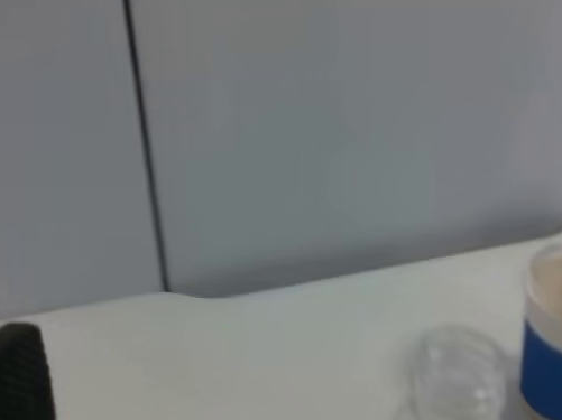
> What distance is pixel x=397, y=289 from the camera at (cm)?
53.0
> Checking: how far is pixel x=127, y=14 from my camera right now (cm)?
43.3
> If I'm looking through this camera, how far away is pixel x=247, y=370 (cm)?
43.2
> what depth is pixel x=143, y=25 at
Use cm.
44.2
